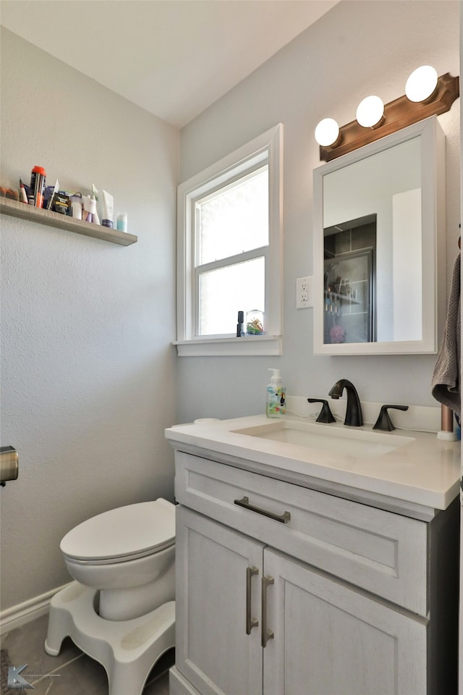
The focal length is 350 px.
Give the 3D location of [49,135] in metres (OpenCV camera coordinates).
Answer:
(-0.84, -0.98, 1.63)

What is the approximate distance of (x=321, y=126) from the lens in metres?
1.31

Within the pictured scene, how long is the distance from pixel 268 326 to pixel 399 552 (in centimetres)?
108

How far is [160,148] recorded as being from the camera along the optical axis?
6.77 ft

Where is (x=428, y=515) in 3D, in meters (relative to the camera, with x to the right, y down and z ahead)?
(0.33, 0.28, 0.59)

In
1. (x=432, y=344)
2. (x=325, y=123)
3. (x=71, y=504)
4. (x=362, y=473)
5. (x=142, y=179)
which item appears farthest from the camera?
(x=142, y=179)

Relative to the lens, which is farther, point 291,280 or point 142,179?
point 142,179

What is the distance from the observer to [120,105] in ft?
6.19

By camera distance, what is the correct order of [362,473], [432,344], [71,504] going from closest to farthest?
[362,473], [432,344], [71,504]

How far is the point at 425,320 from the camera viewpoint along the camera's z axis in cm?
104

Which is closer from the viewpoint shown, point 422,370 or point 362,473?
point 362,473

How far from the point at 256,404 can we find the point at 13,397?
3.48ft

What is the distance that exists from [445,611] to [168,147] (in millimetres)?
2358

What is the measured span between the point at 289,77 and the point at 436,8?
0.60 m

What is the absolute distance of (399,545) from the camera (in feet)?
2.06

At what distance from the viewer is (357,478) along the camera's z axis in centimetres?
67

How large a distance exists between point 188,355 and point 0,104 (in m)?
1.41

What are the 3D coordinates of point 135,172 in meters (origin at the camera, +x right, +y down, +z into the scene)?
(-0.53, -0.96, 1.95)

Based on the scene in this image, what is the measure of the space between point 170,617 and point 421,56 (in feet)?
6.88

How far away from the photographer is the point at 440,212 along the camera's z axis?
104 cm

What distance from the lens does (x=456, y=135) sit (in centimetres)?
103

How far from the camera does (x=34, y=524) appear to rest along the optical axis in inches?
61.2
